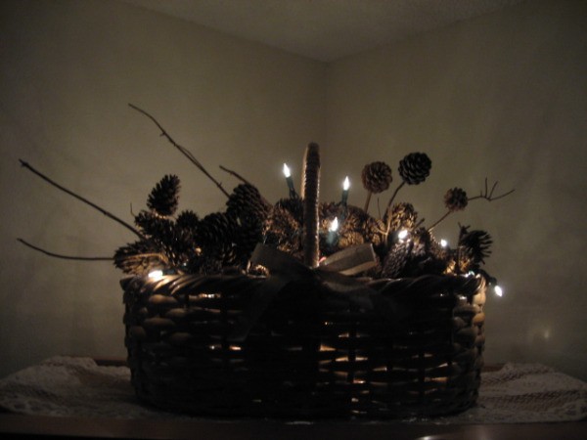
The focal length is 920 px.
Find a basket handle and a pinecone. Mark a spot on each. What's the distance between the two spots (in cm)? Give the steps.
Basket handle: pixel (311, 204), depth ≈ 97.3 cm
Pinecone: pixel (137, 258), depth ≈ 105.6 cm
Offset across the image ≈ 20.8 cm
Depth offset = 105.6 - 97.3 = 8.3 cm
Distance = √(offset across the image² + depth offset²) = √(20.8² + 8.3²) = 22.4 cm
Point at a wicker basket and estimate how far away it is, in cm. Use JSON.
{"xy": [304, 347], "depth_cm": 90.3}
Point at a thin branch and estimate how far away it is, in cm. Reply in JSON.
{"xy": [80, 198], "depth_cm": 96.0}
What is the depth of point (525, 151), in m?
1.363
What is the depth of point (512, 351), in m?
1.368
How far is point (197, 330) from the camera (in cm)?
91.7
